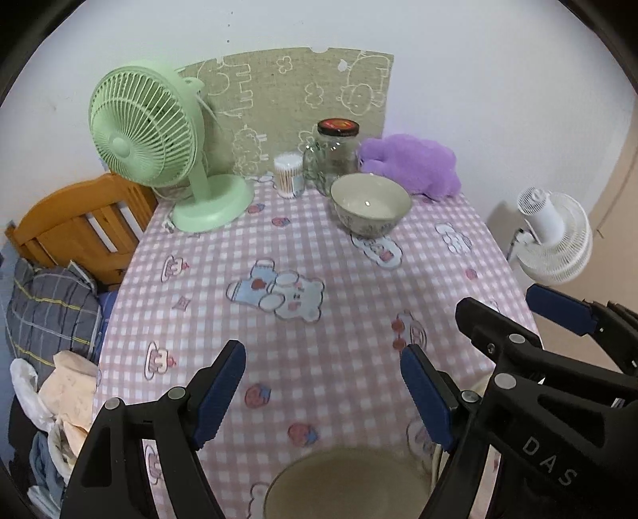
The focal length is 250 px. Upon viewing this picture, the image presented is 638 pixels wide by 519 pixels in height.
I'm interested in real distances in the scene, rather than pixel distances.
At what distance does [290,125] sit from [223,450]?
543 millimetres

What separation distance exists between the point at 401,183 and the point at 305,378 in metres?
0.39

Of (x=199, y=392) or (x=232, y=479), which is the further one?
(x=232, y=479)

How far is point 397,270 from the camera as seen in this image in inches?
13.90

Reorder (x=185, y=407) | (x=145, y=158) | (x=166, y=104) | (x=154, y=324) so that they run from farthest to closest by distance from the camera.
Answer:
(x=154, y=324) → (x=145, y=158) → (x=166, y=104) → (x=185, y=407)

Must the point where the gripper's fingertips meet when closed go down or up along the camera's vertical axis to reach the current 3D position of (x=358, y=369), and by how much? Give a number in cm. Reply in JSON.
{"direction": "down", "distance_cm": 7.0}

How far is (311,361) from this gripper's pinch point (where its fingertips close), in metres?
0.16

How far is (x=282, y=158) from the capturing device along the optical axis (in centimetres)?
40.4

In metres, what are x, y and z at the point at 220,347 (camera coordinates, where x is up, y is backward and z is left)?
(-0.086, -0.279, 0.126)

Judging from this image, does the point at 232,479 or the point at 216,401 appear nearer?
the point at 216,401

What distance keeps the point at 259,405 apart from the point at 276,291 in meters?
0.15

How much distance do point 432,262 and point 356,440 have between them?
280 millimetres

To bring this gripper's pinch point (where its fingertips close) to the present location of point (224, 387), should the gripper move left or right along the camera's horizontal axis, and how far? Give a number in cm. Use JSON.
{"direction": "left", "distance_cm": 4.0}

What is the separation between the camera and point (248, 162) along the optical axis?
47.9 cm

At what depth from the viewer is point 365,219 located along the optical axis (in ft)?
1.04

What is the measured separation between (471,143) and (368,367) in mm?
562

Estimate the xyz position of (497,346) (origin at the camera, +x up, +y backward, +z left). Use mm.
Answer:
(-27, -76, -69)

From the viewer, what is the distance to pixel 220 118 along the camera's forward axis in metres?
0.38

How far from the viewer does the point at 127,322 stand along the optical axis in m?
0.29

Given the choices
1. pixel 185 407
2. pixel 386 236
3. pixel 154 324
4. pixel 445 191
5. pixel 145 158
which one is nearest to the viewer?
pixel 185 407

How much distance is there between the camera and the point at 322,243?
0.38 metres

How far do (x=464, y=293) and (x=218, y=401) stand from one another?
14.18 inches

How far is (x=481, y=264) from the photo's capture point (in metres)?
0.36

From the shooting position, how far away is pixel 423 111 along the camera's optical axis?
1.305 ft

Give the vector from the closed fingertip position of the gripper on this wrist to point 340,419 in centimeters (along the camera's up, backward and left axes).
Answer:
(-11.8, -10.4, -2.1)

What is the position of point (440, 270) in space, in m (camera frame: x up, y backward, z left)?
(0.013, -0.354, -0.185)

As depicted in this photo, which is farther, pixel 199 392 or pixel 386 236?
pixel 386 236
